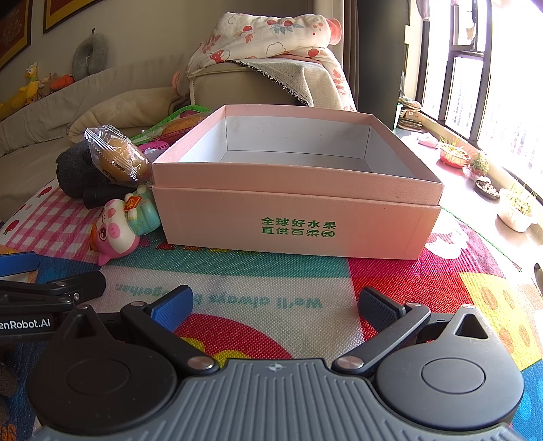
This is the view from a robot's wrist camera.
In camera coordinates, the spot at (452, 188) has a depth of 146.0 centimetres.
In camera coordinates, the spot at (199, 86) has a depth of 38.5 centimetres.
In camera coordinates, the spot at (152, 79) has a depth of 86.5 centimetres.
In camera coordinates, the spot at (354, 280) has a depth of 16.5 centimetres.
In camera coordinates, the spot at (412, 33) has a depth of 226.8 centimetres.
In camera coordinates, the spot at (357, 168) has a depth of 30.3 centimetres.
